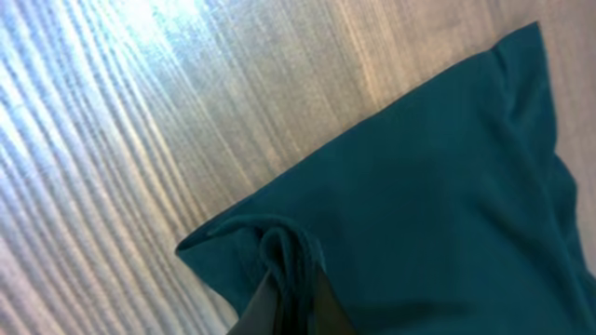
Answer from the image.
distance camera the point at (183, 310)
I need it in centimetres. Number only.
16.6
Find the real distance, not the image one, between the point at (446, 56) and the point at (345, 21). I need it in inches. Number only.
3.4
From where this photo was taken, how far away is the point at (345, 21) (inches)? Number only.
7.4
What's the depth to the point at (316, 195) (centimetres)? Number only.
18.9
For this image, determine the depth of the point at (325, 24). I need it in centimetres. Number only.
18.4
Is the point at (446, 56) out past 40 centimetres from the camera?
No.
